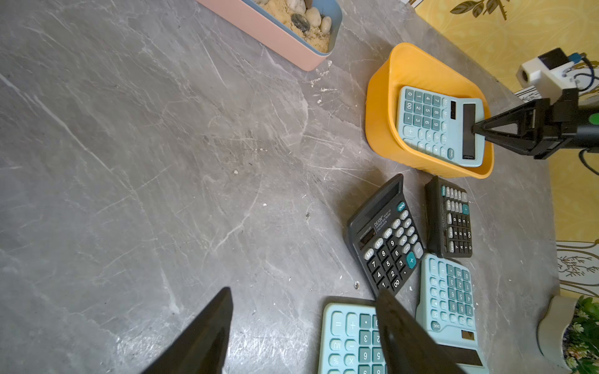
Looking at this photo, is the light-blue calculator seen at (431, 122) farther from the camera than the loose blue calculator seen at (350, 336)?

Yes.

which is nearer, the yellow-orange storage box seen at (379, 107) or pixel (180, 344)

Pixel (180, 344).

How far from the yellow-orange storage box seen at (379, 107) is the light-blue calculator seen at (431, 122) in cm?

13 cm.

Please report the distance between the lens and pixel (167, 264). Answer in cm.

21 cm.

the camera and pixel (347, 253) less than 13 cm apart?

No.

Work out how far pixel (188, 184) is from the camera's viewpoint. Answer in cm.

23 cm.

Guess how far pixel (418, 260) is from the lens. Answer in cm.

33 cm.

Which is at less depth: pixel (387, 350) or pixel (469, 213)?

Pixel (387, 350).

